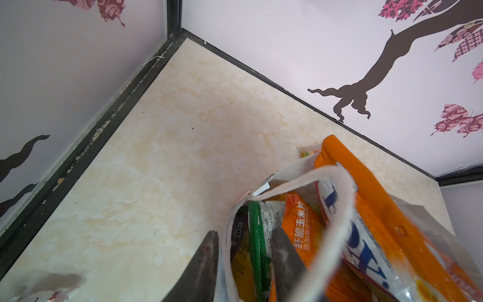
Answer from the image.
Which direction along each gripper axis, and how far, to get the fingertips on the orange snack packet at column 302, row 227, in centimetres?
Right: 6.2 centimetres; down: 6.2 centimetres; forward: 5.8 centimetres
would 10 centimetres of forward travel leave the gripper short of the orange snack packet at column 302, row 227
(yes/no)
No
